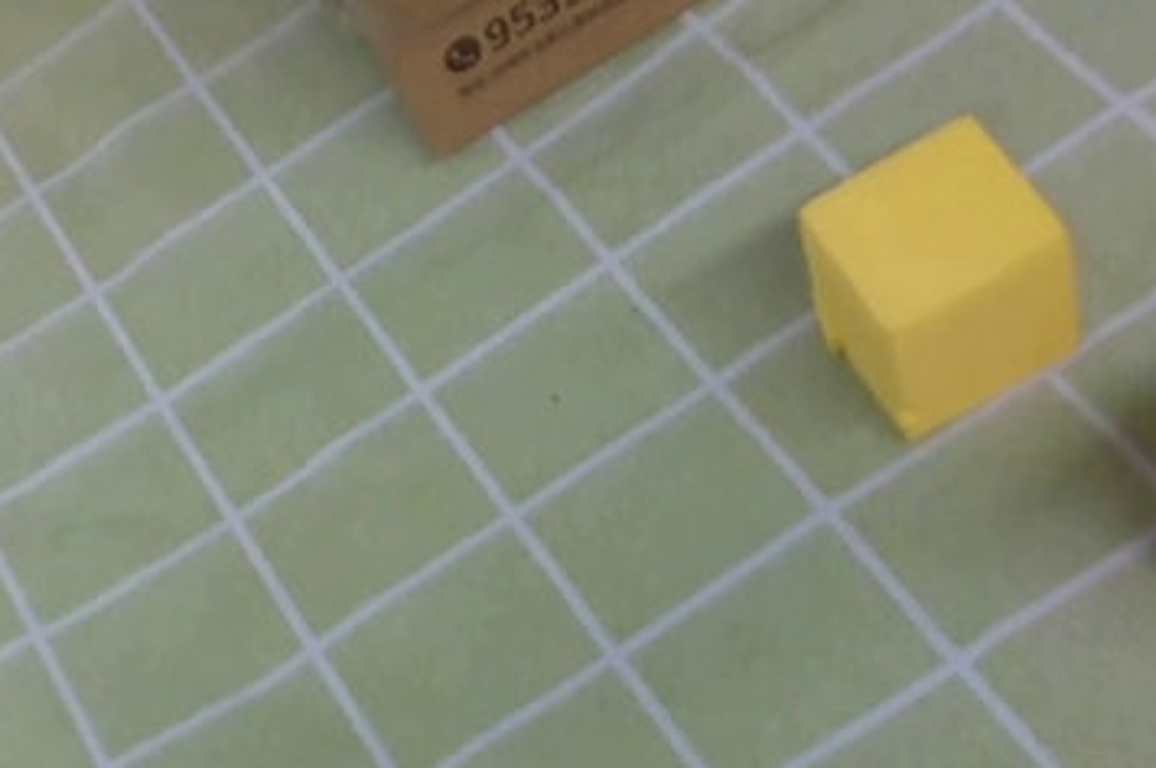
Which half of the frame is the worse place to drop a tool that must not touch the yellow block at (942, 271), left or right? Answer: Right.
Trimming one side off the image so that the yellow block at (942, 271) is cut out, which side goes, the left or right? Answer: Right.
